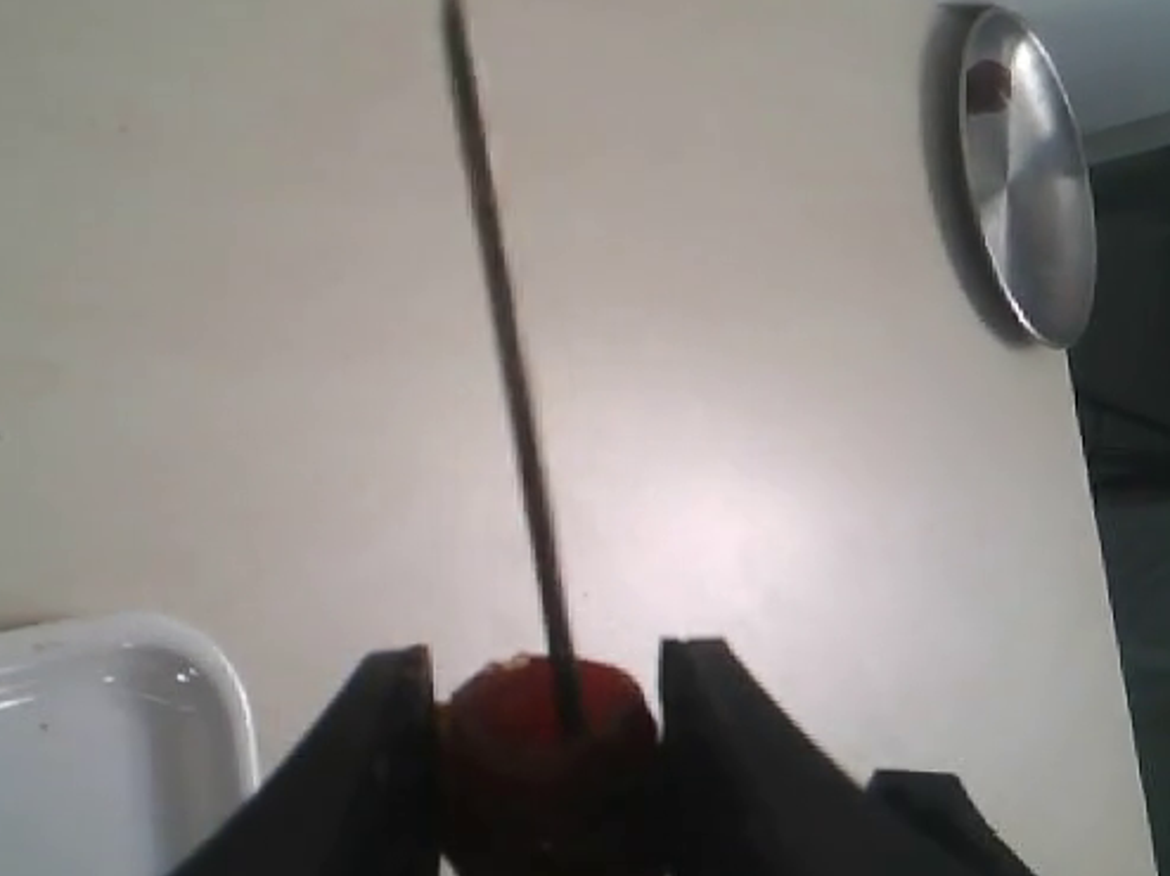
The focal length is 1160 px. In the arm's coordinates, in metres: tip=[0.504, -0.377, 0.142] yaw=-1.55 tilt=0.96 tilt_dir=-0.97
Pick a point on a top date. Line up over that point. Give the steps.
Top date: at (555, 796)
Going straight down, the gripper lands at: (542, 731)
Error right in the image ≈ -0.008 m
Error up in the image ≈ -0.004 m
Image right, in the arm's axes = (cos(yaw), sin(yaw)) = (cos(-1.55), sin(-1.55)) = (0.021, -1.000)
Image up, in the arm's axes = (-sin(yaw), cos(yaw)) = (1.000, 0.021)
Move = error right × image right + error up × image up = -0.008 × (0.021, -1.000) + (-0.004) × (1.000, 0.021) = (-0.004, 0.008) m
Goal = tip + move = (0.504, -0.377) + (-0.004, 0.008) = (0.500, -0.369) m
Distance to move = √((-0.004)² + 0.008²) = 0.009 m
Already lined up (within 0.02 m)? 0.009 < 0.02, so yes
